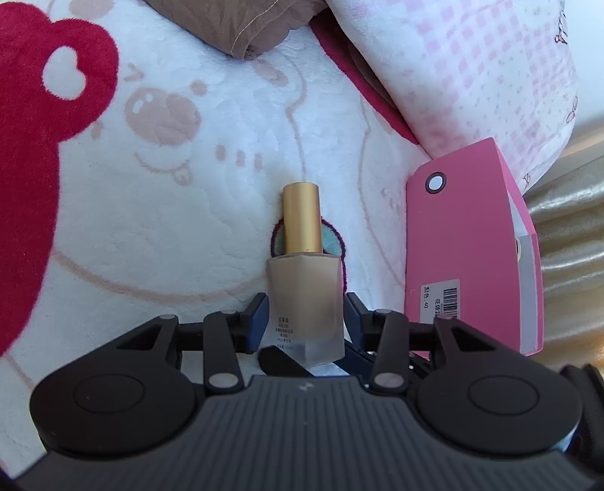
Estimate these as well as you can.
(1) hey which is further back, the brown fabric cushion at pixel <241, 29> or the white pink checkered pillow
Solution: the white pink checkered pillow
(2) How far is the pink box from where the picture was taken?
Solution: 20.3 cm
